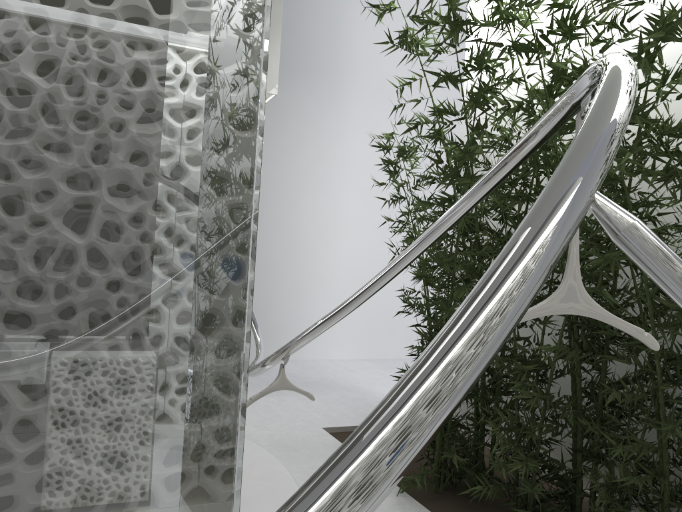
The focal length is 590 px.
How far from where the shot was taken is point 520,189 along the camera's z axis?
4069 mm

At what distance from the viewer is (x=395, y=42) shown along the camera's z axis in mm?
9406

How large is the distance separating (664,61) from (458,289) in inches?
77.4

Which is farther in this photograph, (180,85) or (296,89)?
(296,89)

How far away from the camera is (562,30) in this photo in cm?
332

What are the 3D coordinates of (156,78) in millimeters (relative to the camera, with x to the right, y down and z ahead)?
(-423, -406, 1352)

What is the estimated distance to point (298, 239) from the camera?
28.9 feet

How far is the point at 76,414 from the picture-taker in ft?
4.25

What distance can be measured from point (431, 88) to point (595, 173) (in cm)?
941

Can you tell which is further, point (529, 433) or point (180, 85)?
point (529, 433)

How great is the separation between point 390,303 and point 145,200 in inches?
324

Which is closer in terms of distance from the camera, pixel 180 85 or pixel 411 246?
pixel 180 85

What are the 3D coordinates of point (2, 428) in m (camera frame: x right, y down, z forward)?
(-0.71, 0.36, 1.24)

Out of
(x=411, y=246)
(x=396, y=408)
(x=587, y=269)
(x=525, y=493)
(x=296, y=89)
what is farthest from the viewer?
(x=296, y=89)

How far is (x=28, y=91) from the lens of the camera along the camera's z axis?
4.10ft

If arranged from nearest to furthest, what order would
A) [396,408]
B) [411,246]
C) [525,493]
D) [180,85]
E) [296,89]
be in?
1. [396,408]
2. [180,85]
3. [411,246]
4. [525,493]
5. [296,89]

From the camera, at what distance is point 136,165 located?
4.39 feet

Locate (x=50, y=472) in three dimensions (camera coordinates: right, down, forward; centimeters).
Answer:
(-63, 47, 128)

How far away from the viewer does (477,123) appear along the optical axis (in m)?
3.55

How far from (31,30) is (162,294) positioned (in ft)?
2.06

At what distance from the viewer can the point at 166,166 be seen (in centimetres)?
136

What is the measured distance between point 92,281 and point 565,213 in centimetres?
103

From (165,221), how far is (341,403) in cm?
518
